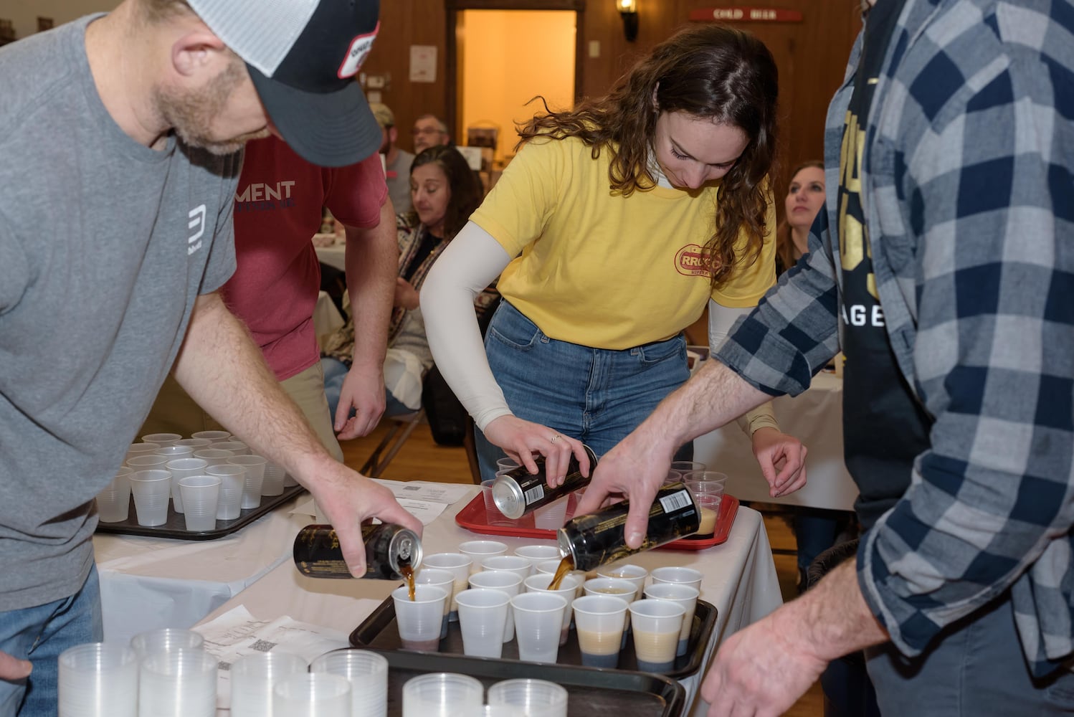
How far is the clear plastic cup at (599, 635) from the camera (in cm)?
131.0
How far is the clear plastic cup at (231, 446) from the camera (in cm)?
204.3
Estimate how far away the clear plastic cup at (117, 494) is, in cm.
183.8
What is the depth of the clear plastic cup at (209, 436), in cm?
215.6
